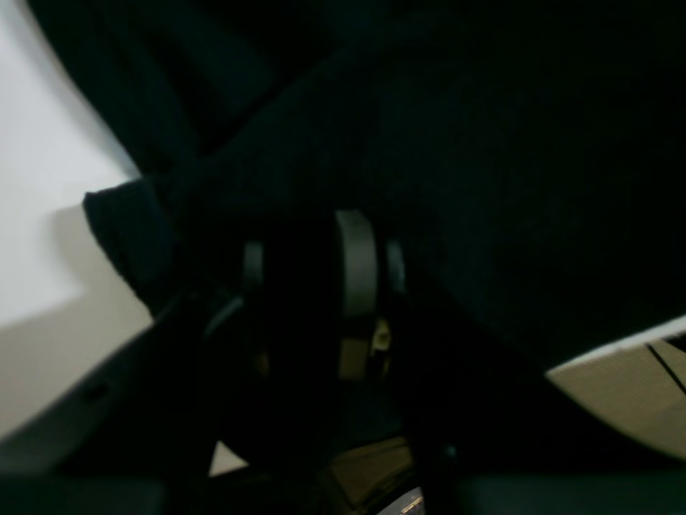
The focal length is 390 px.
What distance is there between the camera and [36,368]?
129mm

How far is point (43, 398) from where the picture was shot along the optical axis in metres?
0.135

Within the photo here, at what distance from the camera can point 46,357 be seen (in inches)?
5.01

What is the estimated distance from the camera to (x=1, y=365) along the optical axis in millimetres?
128

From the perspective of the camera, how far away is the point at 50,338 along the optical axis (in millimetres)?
124

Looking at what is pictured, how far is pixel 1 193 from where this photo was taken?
104 mm
